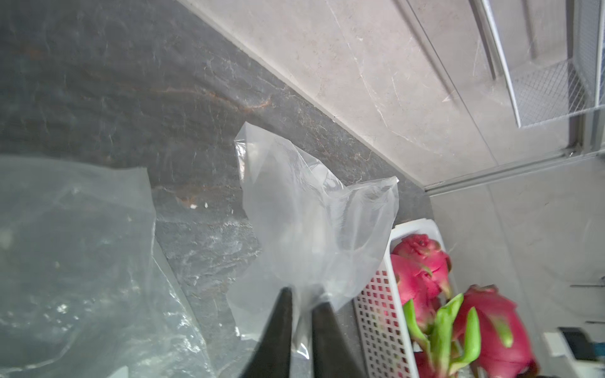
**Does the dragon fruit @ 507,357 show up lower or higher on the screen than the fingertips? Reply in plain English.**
In the image, the dragon fruit @ 507,357 appears lower than the fingertips.

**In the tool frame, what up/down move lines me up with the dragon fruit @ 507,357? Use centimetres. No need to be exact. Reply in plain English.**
The TCP, moving up or down in the tool frame to center on the dragon fruit @ 507,357, needs to go 28 centimetres down.

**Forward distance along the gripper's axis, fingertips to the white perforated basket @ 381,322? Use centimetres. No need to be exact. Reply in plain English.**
Ignoring sideways offset, the white perforated basket @ 381,322 is ahead of the fingertips along the tool axis by 13 centimetres.

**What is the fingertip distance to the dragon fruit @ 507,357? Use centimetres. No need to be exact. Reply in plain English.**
From the fingertips, the distance to the dragon fruit @ 507,357 comes to 43 centimetres.

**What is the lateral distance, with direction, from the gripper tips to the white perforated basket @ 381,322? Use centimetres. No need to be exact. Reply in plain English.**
For the fingers to line up with the white perforated basket @ 381,322, the hand should shift 12 centimetres right.

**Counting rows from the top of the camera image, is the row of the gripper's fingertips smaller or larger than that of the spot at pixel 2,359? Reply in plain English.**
The row number is smaller for the gripper's fingertips.

